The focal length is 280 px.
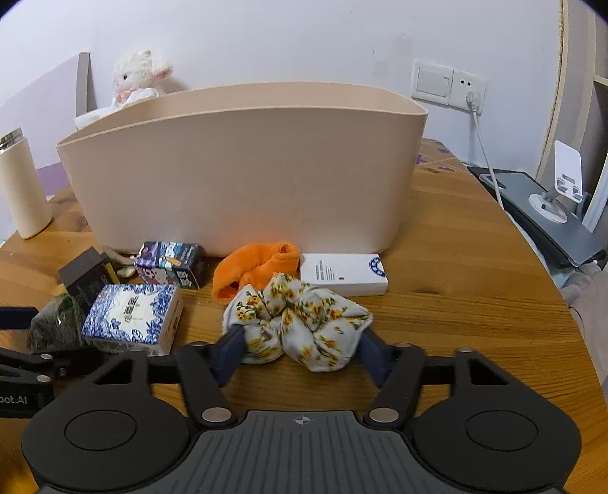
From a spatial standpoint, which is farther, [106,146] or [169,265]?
[169,265]

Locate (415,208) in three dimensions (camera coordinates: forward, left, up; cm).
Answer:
(28.9, -12.1, 6.3)

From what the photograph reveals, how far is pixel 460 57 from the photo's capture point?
0.404m

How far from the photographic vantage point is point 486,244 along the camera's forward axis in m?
0.245

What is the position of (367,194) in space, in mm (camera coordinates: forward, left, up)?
(169, -39, 44)

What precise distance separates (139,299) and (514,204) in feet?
1.859

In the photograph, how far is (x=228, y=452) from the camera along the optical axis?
0.147 feet

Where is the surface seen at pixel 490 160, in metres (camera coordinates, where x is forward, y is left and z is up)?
(0.547, -0.452, 0.257)

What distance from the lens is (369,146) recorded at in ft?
0.480

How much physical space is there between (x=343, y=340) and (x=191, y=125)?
0.461 feet

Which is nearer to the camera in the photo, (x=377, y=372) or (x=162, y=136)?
(x=377, y=372)

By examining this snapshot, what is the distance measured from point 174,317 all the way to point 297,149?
125 millimetres

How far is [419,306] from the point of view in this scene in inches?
7.36

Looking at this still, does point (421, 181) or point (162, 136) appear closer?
point (162, 136)

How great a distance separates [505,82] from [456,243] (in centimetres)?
52.2

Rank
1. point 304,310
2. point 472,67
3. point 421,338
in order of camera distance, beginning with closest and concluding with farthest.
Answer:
1. point 304,310
2. point 421,338
3. point 472,67

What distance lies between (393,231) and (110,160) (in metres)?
0.209

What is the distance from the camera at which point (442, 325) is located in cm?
17.4

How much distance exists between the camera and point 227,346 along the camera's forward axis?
11.0 centimetres

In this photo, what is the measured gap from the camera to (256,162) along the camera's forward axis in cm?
15.2

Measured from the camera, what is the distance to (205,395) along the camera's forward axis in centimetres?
6.5

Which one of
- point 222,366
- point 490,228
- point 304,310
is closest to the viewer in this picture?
point 222,366

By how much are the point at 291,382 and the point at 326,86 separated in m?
0.307
